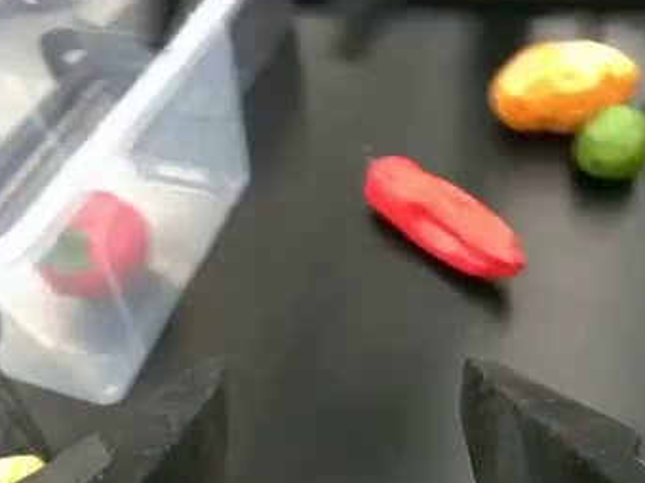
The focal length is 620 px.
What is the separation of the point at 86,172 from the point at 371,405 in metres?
0.190

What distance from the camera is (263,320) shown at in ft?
1.247

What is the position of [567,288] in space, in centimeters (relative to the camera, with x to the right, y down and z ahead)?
(14.6, 2.8, 37.4)

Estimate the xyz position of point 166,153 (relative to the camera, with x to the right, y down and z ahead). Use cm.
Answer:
(-8.6, -4.8, 33.9)

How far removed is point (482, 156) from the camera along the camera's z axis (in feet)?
1.513

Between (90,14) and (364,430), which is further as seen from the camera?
(90,14)

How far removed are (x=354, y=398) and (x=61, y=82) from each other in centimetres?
33.1

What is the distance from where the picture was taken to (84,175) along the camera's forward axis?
0.847 ft

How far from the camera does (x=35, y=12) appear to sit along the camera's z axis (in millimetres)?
432

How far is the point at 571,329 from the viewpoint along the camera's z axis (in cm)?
35.4

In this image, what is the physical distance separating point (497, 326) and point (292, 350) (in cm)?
12.1

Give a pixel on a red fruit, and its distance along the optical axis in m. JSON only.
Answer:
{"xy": [97, 240], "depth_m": 0.296}

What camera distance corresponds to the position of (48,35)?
1.458 ft

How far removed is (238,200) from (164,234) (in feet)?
0.350

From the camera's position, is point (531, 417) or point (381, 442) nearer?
point (531, 417)

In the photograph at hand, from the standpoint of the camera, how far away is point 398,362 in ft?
1.148

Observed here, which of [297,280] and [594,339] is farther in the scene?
[297,280]

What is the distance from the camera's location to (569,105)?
0.440 m
